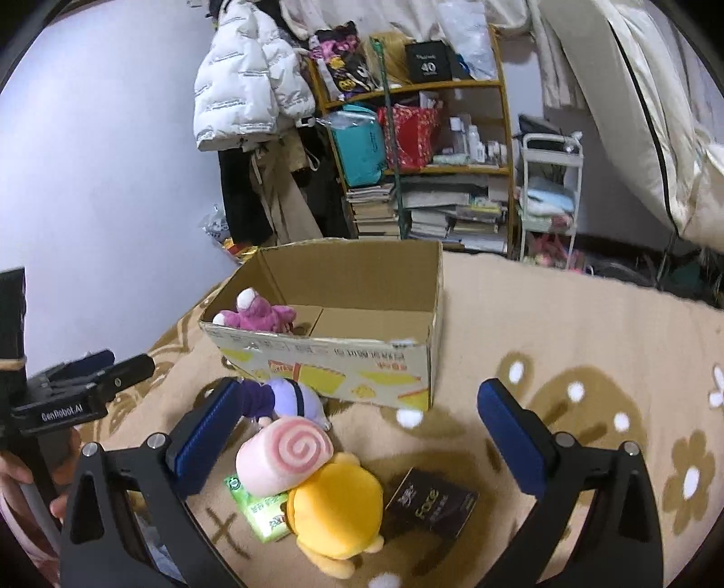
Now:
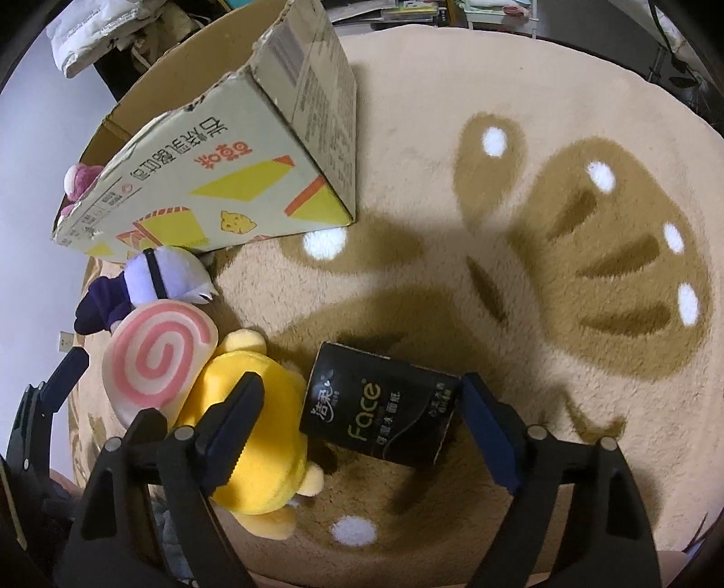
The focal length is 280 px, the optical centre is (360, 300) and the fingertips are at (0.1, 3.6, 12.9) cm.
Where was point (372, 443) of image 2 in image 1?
[427, 520]
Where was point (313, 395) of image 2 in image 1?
[401, 492]
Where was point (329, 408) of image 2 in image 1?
[408, 499]
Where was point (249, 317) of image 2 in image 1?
[350, 446]
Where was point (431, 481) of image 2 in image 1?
[447, 552]
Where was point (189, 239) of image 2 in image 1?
[321, 386]
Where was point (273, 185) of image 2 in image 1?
[403, 384]
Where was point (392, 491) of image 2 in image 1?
[418, 560]
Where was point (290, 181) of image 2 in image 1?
[413, 385]
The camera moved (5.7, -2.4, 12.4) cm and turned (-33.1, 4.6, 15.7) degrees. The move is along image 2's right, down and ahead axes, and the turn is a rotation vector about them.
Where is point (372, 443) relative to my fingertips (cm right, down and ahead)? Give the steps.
In image 1: (427, 520)
Lens distortion: too large to triangulate
Estimated depth ≈ 11.0 cm
Right of the camera ≈ 0.5 cm
Down from the camera ≈ 6.2 cm
From the fingertips = (right, down, depth) − fingertips = (0.5, 6.2, 11.0) − (0.1, 3.6, 12.9) = (0.4, 2.6, -1.9) cm
Would the fingertips close on that exact spot? no
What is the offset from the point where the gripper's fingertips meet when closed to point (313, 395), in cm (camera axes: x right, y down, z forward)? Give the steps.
In image 1: (401, 492)
Lens distortion: too large to triangulate
Estimated depth ≈ 11.9 cm
Right of the camera ≈ -2.1 cm
Down from the camera ≈ 4.3 cm
From the fingertips = (right, down, depth) − fingertips = (-2.1, 4.3, 11.9) − (0.1, 3.6, 12.9) = (-2.2, 0.7, -1.0) cm
Would the fingertips close on that exact spot? maybe
